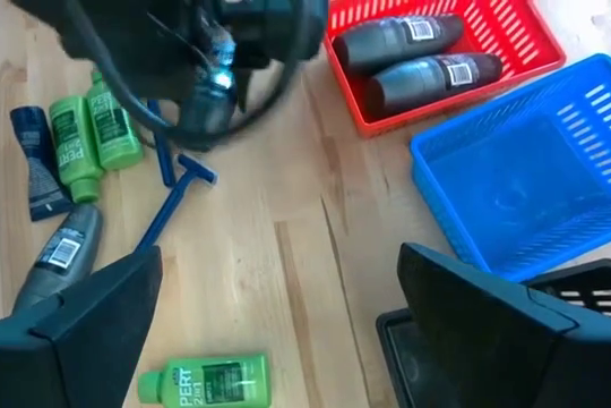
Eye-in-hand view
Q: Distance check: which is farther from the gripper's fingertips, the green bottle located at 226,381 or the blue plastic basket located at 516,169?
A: The blue plastic basket
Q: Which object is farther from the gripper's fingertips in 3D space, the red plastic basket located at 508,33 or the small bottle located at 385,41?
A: The red plastic basket
